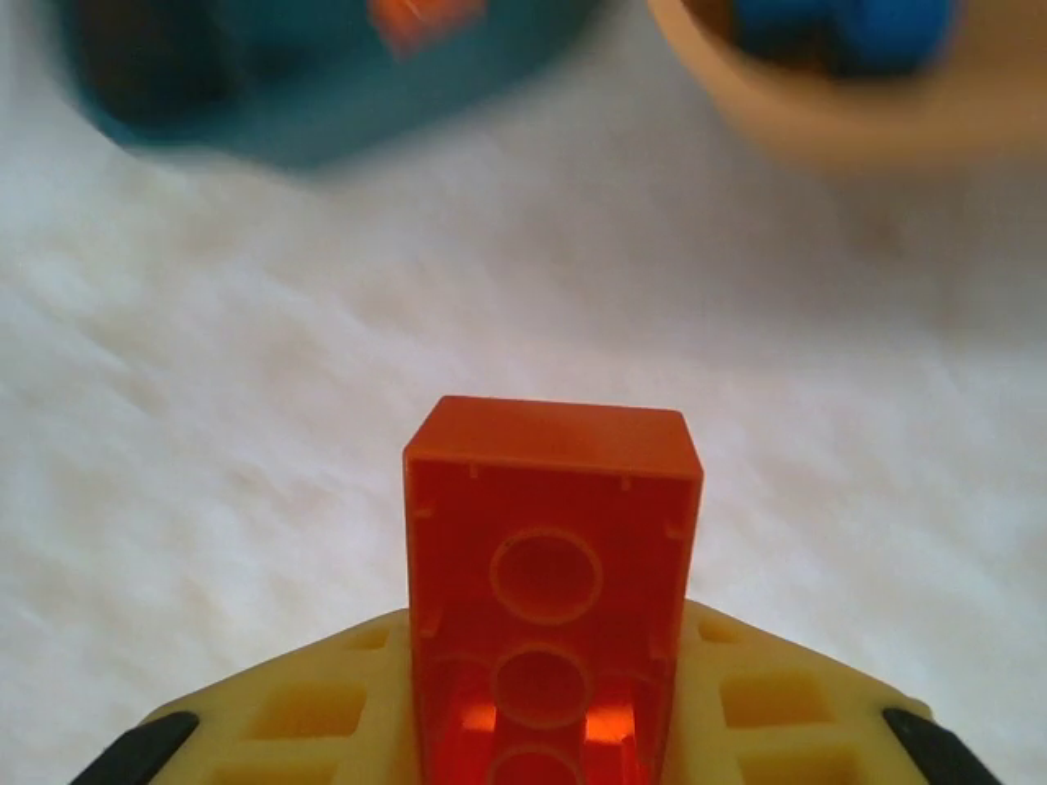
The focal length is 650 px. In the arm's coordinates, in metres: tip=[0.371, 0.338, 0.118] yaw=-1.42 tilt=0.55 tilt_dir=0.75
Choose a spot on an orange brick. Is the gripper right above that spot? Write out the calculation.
Orange brick: at (552, 556)
Going straight down, the gripper lands at: (644, 513)
Offset right in the picture ≈ 0.012 m (measured in the arm's xy plane; from this camera angle, the point appears left of the landing spot)
Offset up in the picture ≈ 0.020 m (measured in the arm's xy plane; from this camera angle, the point appears below the landing spot)
Picture right, in the arm's axes = (cos(yaw), sin(yaw)) = (cos(-1.42), sin(-1.42)) = (0.150, -0.989)
Picture up, in the arm's axes = (-sin(yaw), cos(yaw)) = (0.989, 0.150)
Move = offset right · picture right + offset up · picture up = 0.012 · (0.150, -0.989) + 0.020 · (0.989, 0.150) = (0.022, -0.009) m
Target = tip + move = (0.371, 0.338) + (0.022, -0.009) = (0.393, 0.329) m
Length of the move = √(0.022² + (-0.009)²) = 0.024 m
Lined up (within 0.02 m)? 0.024 ≥ 0.02, so no
